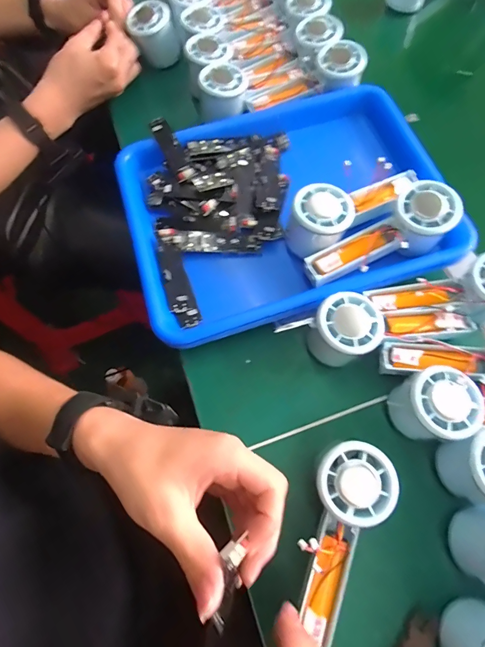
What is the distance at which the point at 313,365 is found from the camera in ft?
1.237

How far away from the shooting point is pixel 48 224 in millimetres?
576

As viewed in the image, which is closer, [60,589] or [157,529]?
[157,529]

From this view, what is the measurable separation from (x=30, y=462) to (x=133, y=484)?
12.6cm

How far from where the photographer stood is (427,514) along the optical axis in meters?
0.328

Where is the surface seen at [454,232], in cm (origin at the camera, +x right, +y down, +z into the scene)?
(21.4, -9.2, 36.3)

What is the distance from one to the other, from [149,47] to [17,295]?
626 millimetres

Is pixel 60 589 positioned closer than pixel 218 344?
Yes

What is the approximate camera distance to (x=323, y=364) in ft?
1.233

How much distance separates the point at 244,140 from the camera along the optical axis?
1.436ft

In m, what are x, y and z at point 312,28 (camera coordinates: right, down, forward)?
(0.091, -0.381, 0.454)

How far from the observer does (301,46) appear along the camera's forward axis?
457 mm

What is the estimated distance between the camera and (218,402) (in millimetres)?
364

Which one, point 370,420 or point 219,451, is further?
point 370,420

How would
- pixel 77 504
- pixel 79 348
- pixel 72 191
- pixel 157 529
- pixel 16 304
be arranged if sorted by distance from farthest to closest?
pixel 79 348 → pixel 16 304 → pixel 72 191 → pixel 77 504 → pixel 157 529

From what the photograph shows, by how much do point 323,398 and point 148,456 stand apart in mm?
184

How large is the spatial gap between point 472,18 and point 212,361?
83.2cm

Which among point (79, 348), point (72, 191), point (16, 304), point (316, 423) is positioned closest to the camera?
point (316, 423)

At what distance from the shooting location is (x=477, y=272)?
0.335 metres

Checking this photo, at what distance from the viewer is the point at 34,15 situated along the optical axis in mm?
536

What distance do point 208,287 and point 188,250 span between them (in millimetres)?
46

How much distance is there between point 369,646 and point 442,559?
8.7cm

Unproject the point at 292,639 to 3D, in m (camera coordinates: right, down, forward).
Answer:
(0.029, 0.183, 0.226)
